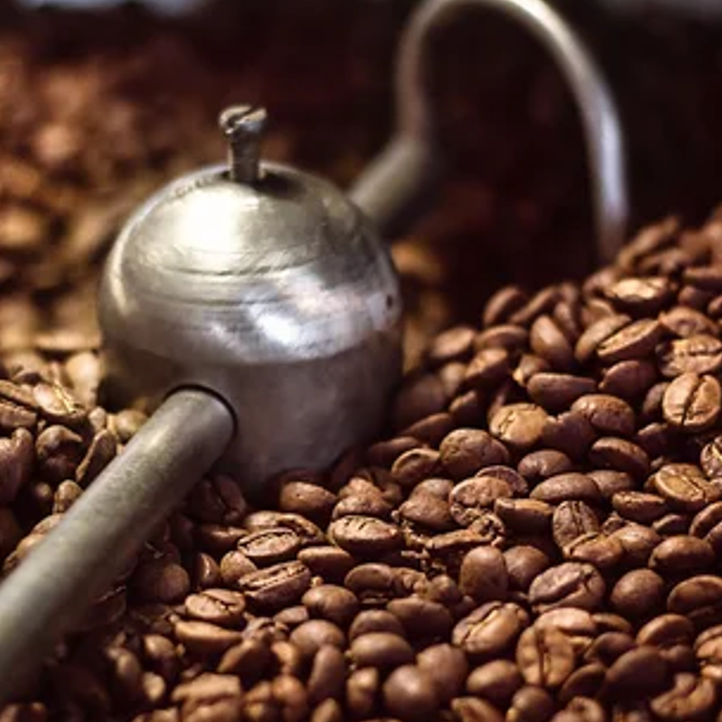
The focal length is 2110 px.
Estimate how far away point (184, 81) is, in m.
0.532
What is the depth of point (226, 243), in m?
0.383
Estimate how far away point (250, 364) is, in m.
0.380
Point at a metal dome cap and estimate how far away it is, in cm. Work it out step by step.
Position in the image: (257, 307)
Opposite edges: (172, 184), (352, 440)
Size in pixels = sqrt((352 - 172)^2 + (440 - 184)^2) = 313 px
True size ≈ 5.8 cm
Depth = focal length * true size / size in pixels = 2110 * 5.8 / 313 = 39.1 cm
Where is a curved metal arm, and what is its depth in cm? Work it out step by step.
Position in the image: (419, 122)
Opposite edges: (397, 112), (618, 117)
Size in pixels = sqrt((618 - 397)^2 + (117 - 112)^2) = 221 px
True size ≈ 4.8 cm
Depth = focal length * true size / size in pixels = 2110 * 4.8 / 221 = 45.8 cm
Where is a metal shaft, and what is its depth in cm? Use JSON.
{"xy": [53, 590], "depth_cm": 32.7}
